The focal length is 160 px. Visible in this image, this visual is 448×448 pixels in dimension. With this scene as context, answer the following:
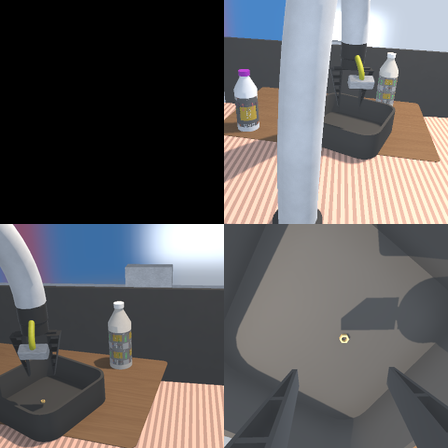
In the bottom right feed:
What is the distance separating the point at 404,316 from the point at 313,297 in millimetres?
104

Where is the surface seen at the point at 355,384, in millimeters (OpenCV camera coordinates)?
(26, 65, 212)

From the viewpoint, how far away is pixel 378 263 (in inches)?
6.19

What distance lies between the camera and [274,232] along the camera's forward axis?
0.141m

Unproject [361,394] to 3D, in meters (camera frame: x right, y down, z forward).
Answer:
(0.035, 0.082, 0.220)

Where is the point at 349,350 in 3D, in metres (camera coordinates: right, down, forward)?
(0.016, 0.017, 0.192)

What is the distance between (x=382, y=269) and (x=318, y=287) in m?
0.068

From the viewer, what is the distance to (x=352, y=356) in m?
0.196

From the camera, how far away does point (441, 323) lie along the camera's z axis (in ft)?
0.609

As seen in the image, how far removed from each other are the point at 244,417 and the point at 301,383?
73 mm

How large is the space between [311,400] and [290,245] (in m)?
0.193

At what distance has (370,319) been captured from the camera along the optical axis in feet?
0.586

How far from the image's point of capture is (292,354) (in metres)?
0.190

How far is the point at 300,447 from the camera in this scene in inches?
6.65

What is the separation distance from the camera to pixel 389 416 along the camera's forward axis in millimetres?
192

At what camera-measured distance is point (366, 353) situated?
0.641 ft
